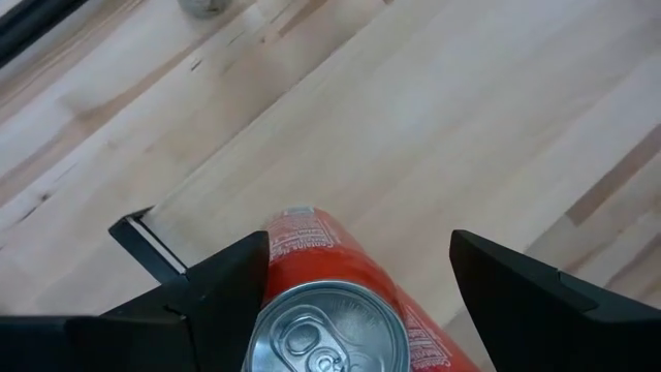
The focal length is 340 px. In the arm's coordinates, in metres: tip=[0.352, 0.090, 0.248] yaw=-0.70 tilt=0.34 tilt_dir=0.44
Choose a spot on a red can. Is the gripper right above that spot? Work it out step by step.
Red can: at (317, 253)
Going straight down, the gripper lands at: (323, 211)
Error right in the image ≈ -0.014 m
Error up in the image ≈ -0.004 m
Image right, in the arm's axes = (cos(yaw), sin(yaw)) = (cos(-0.70), sin(-0.70)) = (0.765, -0.644)
Image up, in the arm's axes = (-sin(yaw), cos(yaw)) = (0.644, 0.765)
Move = error right × image right + error up × image up = -0.014 × (0.765, -0.644) + (-0.004) × (0.644, 0.765) = (-0.013, 0.006) m
Goal = tip + move = (0.352, 0.090) + (-0.013, 0.006) = (0.339, 0.096) m
Length of the move = √((-0.013)² + 0.006²) = 0.014 m
Lined up (within 0.02 m)? 0.014 < 0.02, so yes
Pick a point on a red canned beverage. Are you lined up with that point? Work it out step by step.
Red canned beverage: at (343, 323)
Going straight down, the gripper lands at: (323, 211)
Error right in the image ≈ -0.008 m (as if seen from straight overhead; perspective puts the point's pixel right of the landing spot)
Error up in the image ≈ -0.022 m
Image right, in the arm's axes = (cos(yaw), sin(yaw)) = (cos(-0.70), sin(-0.70)) = (0.765, -0.644)
Image up, in the arm's axes = (-sin(yaw), cos(yaw)) = (0.644, 0.765)
Move = error right × image right + error up × image up = -0.008 × (0.765, -0.644) + (-0.022) × (0.644, 0.765) = (-0.020, -0.012) m
Goal = tip + move = (0.352, 0.090) + (-0.020, -0.012) = (0.332, 0.078) m
Length of the move = √((-0.020)² + (-0.012)²) = 0.023 m
Lined up (within 0.02 m)? 0.023 ≥ 0.02, so no
